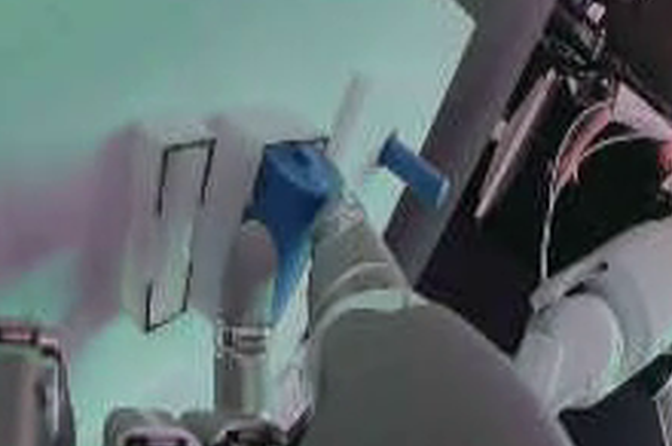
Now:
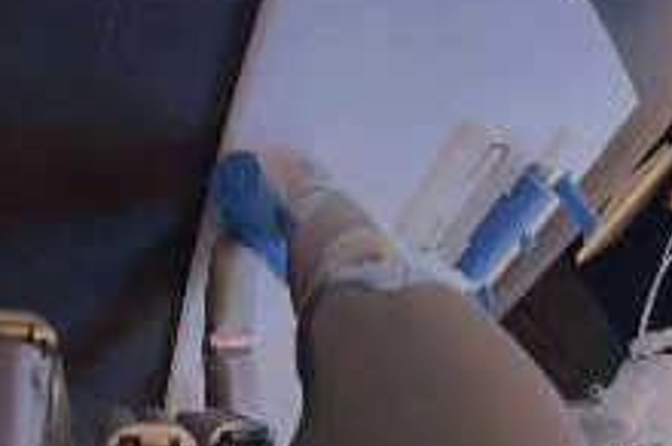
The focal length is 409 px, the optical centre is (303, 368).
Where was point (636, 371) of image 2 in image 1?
[543, 325]
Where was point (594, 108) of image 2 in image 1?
[400, 41]
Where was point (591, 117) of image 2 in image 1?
[400, 55]
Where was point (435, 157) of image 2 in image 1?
[98, 210]
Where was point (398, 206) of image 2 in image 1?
[78, 296]
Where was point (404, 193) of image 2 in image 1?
[77, 278]
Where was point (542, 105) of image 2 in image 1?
[287, 59]
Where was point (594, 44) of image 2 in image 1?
out of view
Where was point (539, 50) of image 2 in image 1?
out of view
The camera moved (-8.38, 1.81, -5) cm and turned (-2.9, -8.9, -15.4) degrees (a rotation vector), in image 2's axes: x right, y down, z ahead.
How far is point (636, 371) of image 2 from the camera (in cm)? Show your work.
Same point in image 1: (543, 325)
Lens distortion: too large to triangulate
Estimated depth ≈ 35.2 cm
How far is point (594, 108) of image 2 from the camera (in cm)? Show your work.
Same point in image 1: (400, 41)
Lens distortion: too large to triangulate
Estimated depth ≈ 21.4 cm
